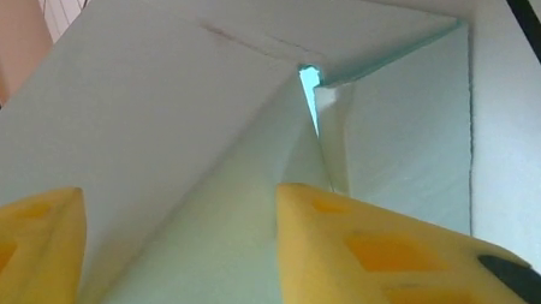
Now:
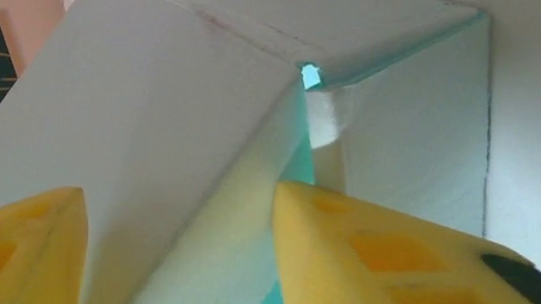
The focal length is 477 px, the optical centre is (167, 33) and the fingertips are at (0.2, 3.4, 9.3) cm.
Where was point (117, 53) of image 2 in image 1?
[124, 64]
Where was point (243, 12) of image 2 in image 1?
[248, 29]
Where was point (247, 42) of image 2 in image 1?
[252, 50]
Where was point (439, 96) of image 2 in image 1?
[428, 96]
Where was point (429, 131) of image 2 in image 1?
[421, 127]
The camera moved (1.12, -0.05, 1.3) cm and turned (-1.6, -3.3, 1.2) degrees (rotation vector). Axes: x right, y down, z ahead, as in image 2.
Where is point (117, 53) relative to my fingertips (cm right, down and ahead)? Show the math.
Match in image 1: (124, 64)
Lens distortion: small
Corrected for the turn = (124, 64) rotated by (1.6, 3.3, -1.2) degrees = (152, 51)
Parallax in x = 152 - 117 = 35 px
Pixels from centre = 152 - 167 = -15 px
Depth = (focal length * move right - pixels from centre * move ahead) / parallax = (477 * 1.12 - (-15) * 1.3) / 35 = (534.24 - (-19.5)) / 35 = 553.74 / 35 = 15.8 cm
Right of the camera = (x - centre x) * depth / focal length = (117 - 167) * 15.8 / 477 = -1.7 cm
Down from the camera = (y - centre y) * depth / focal length = (53 - 33) * 15.8 / 477 = 0.7 cm
From the fingertips = (right, down, depth) - fingertips = (-1.7, 0.7, 15.8) - (0.2, 3.4, 9.3) = (-1.9, -2.7, 6.5) cm
Would the fingertips close on that exact spot? no
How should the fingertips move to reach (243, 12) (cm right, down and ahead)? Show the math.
Match in image 1: (248, 29)
Lens distortion: small
Corrected for the turn = (248, 29) rotated by (1.6, 3.3, -1.2) degrees = (276, 14)
Parallax in x = 276 - 243 = 33 px
Pixels from centre = 276 - 167 = 109 px
Depth = (focal length * move right - pixels from centre * move ahead) / parallax = (477 * 1.12 - 109 * 1.3) / 33 = (534.24 - 141.7) / 33 = 392.54 / 33 = 11.9 cm
Right of the camera = (x - centre x) * depth / focal length = (243 - 167) * 11.9 / 477 = 1.9 cm
Down from the camera = (y - centre y) * depth / focal length = (12 - 33) * 11.9 / 477 = -0.5 cm
From the fingertips = (right, down, depth) - fingertips = (1.9, -0.5, 11.9) - (0.2, 3.4, 9.3) = (1.7, -3.9, 2.6) cm
Would the fingertips close on that exact spot? no
